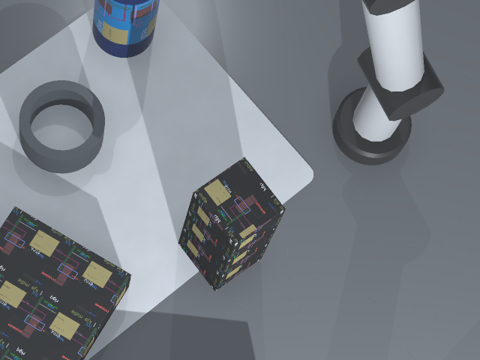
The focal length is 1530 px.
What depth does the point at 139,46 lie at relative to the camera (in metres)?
1.857

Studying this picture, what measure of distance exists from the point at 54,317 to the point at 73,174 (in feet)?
0.649

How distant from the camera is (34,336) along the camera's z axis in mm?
1692

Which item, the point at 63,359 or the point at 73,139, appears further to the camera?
the point at 73,139

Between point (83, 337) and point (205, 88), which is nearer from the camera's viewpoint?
point (83, 337)

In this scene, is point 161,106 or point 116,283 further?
point 161,106

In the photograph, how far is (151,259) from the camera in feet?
5.892

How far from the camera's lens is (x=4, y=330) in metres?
1.690

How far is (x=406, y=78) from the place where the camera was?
5.367 ft

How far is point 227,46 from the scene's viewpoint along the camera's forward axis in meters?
1.899

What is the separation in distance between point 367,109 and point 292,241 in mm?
184

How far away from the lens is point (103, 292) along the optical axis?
1.718 m

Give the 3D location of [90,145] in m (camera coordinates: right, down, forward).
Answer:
(-0.174, -0.041, 1.782)

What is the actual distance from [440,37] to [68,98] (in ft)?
1.574

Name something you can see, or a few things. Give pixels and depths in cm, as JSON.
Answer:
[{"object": "box", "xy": [229, 223], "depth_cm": 161.9}]

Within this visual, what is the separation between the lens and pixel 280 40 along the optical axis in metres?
1.911

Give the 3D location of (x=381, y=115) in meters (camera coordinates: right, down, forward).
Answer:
(0.163, -0.075, 1.767)

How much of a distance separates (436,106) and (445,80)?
0.038m
